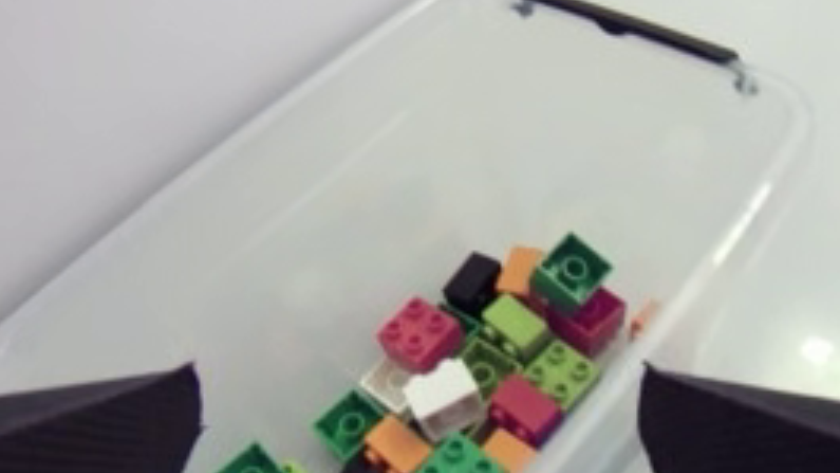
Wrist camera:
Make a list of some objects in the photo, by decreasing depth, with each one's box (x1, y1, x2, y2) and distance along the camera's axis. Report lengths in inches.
- orange toy brick: [498, 248, 545, 302], 15.3 in
- red toy brick: [545, 289, 628, 359], 14.9 in
- green toy brick: [533, 235, 612, 314], 14.7 in
- green toy brick: [460, 340, 517, 403], 14.7 in
- green toy brick: [482, 295, 552, 362], 14.5 in
- red toy brick: [377, 298, 463, 375], 14.1 in
- green toy brick: [314, 390, 384, 463], 14.1 in
- green toy brick: [523, 340, 599, 410], 13.9 in
- red toy brick: [491, 375, 564, 448], 13.1 in
- white toy brick: [406, 359, 485, 441], 12.6 in

